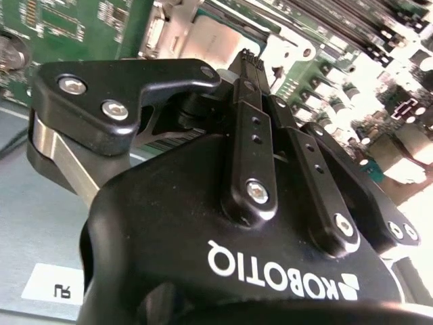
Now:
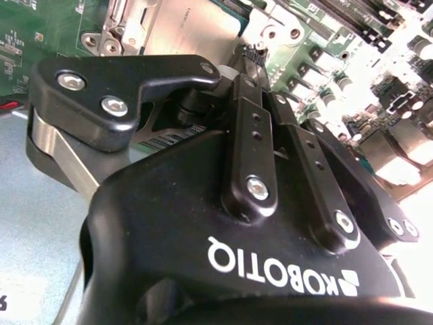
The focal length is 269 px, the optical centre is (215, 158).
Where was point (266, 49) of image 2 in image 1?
[281, 66]
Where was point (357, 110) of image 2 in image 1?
[365, 116]
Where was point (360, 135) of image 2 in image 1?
[368, 139]
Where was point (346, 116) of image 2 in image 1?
[354, 121]
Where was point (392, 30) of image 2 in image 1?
[393, 47]
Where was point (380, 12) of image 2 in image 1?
[382, 32]
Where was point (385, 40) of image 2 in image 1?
[387, 56]
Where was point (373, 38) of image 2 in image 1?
[376, 55]
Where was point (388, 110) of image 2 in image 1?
[393, 116]
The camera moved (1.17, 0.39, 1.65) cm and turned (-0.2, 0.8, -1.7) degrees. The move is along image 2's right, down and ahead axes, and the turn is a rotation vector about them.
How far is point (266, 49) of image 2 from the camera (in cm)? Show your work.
In image 1: (281, 66)
Lens distortion: small
Corrected for the turn = (281, 66) rotated by (0.2, -0.8, 1.7) degrees = (280, 67)
Parallax in y = 67 − 49 = 18 px
Pixels from centre = 67 − 158 = -91 px
Depth = (focal length × move down − pixels from centre × move ahead) / parallax = (269 × 0.39 − (-91) × 1.65) / 18 = (104.91 − (-150.15)) / 18 = 255.06 / 18 = 14.2 cm
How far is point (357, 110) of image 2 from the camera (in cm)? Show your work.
In image 1: (365, 116)
Lens distortion: small
Corrected for the turn = (365, 116) rotated by (0.2, -0.8, 1.7) degrees = (361, 120)
Parallax in y = 120 − 110 = 10 px
Pixels from centre = 120 − 158 = -38 px
Depth = (focal length × move down − pixels from centre × move ahead) / parallax = (269 × 0.39 − (-38) × 1.65) / 10 = (104.91 − (-62.7)) / 10 = 167.61 / 10 = 16.8 cm
